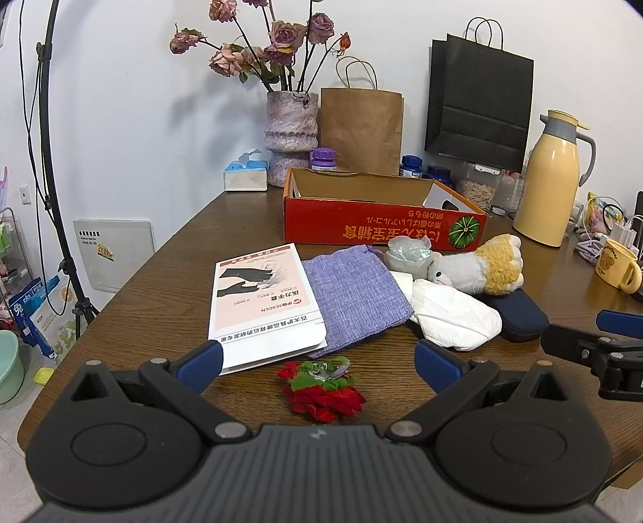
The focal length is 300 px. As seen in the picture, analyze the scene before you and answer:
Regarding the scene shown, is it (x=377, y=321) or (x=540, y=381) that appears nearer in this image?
(x=540, y=381)

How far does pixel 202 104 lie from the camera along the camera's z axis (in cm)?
71.1

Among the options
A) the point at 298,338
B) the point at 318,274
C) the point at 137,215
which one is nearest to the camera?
the point at 298,338

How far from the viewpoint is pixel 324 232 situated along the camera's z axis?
1.406ft

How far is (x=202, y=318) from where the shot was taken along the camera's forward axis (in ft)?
0.91

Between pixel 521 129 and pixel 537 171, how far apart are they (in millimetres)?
161

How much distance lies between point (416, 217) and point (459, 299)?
0.17 m

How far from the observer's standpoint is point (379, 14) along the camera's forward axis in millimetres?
561

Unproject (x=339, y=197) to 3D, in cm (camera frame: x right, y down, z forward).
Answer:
(4.2, -15.1, 63.1)

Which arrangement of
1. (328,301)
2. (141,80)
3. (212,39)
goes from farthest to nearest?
1. (141,80)
2. (212,39)
3. (328,301)

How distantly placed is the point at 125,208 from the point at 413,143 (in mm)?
952

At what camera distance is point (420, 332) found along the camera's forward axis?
11.13 inches

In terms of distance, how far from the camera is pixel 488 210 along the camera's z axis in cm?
71.0

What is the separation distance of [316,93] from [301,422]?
0.75 metres

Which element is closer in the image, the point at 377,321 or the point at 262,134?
the point at 377,321

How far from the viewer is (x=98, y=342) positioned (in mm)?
229

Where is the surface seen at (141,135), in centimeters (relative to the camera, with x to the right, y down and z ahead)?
(-55.7, -41.6, 75.1)

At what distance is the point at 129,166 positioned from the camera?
0.80 meters

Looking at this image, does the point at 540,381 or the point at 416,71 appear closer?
the point at 540,381

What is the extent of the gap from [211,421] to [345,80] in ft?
2.64

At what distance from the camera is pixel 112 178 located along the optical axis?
2.685 ft

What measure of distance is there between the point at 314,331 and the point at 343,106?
2.035ft

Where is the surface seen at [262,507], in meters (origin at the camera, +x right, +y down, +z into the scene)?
(-0.009, 0.039, 0.037)
